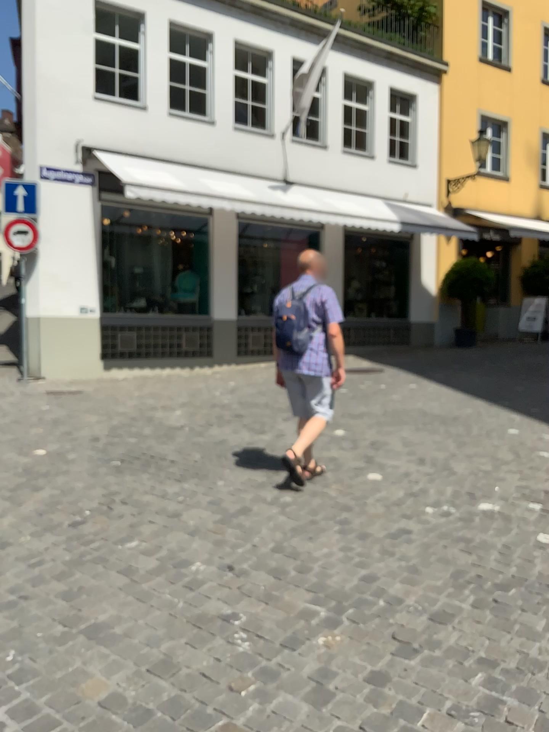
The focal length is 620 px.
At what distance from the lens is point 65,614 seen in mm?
2617

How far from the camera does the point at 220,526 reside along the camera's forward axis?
3.57 meters

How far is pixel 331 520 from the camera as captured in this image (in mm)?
3674

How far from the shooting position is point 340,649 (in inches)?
93.1

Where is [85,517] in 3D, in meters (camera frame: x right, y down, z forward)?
(-1.13, 0.92, 3.69)

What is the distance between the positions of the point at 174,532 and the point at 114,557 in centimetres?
42

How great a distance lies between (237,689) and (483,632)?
3.41 ft

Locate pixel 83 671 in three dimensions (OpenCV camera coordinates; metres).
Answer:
(-0.70, 1.11, 2.23)

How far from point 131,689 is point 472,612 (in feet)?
4.73

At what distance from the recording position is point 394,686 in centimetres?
215

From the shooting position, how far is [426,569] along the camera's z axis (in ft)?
10.0

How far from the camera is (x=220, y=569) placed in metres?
3.03

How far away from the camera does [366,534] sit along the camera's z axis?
11.4ft

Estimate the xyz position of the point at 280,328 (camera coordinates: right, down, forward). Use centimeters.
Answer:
(3, -24, 426)

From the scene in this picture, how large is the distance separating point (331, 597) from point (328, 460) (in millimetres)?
2188

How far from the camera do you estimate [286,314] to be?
4.21 metres
